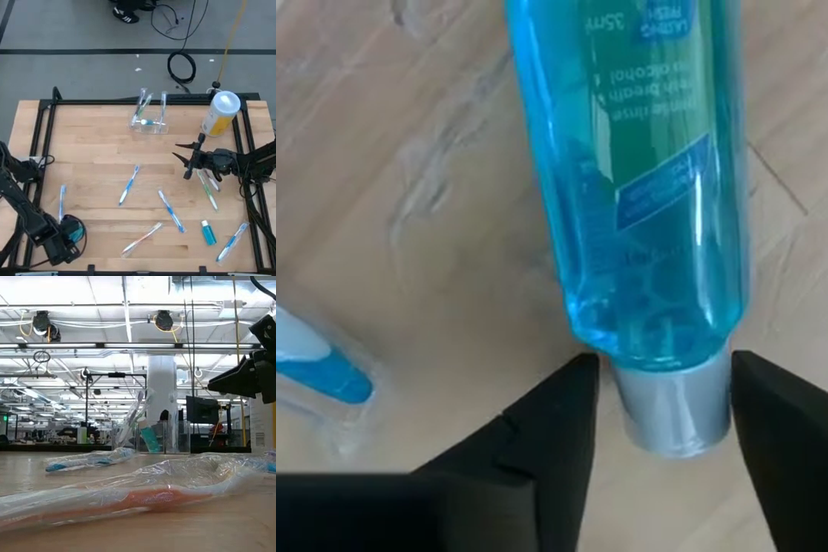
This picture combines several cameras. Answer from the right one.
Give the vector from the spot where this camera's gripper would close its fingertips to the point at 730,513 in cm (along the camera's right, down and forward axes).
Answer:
(1.9, 3.6, 0.6)

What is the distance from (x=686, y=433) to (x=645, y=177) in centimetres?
4.7

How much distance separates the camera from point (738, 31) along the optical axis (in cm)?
7.4

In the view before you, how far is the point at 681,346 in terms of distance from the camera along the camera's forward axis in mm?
80

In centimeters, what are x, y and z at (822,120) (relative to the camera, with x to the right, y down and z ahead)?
(4.8, -2.7, 8.2)

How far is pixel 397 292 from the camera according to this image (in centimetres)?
9.1

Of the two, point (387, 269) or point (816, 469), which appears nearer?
point (816, 469)

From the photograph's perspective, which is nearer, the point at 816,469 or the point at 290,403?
the point at 816,469

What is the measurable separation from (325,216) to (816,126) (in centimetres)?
8.5

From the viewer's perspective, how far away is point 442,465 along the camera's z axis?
6.2cm

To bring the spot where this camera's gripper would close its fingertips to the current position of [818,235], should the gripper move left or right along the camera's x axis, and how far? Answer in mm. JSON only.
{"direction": "right", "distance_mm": 27}

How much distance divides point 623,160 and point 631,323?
26 millimetres

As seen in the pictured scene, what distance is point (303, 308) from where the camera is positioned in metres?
0.091

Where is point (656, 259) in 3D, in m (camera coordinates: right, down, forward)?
(0.016, -0.002, 0.075)

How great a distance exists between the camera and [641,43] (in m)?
0.065

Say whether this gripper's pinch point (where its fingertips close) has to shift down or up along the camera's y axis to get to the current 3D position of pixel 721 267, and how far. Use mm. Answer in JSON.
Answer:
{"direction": "up", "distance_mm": 22}

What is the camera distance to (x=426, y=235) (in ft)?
0.287

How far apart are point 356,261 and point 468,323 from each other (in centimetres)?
2.1

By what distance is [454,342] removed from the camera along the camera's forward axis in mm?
95

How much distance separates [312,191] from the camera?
0.277ft

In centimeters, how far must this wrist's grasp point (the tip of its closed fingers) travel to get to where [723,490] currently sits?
3.4

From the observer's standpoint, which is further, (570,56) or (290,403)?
(290,403)

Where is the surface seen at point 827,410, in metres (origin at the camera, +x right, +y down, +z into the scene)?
(0.042, 0.021, 0.071)

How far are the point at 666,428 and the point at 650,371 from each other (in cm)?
1.3

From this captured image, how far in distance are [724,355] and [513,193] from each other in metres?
0.047
